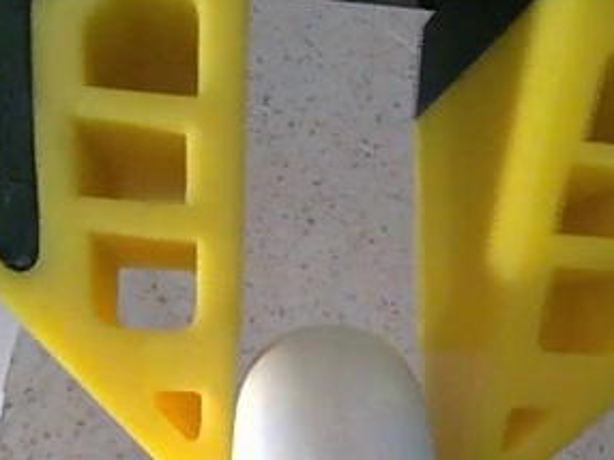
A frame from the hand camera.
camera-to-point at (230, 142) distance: 0.082m
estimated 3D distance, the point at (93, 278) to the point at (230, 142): 0.019m
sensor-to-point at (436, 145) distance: 0.119m
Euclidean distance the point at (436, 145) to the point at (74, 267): 0.057m
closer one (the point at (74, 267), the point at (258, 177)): the point at (74, 267)
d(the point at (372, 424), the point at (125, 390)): 0.027m
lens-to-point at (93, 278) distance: 0.085m
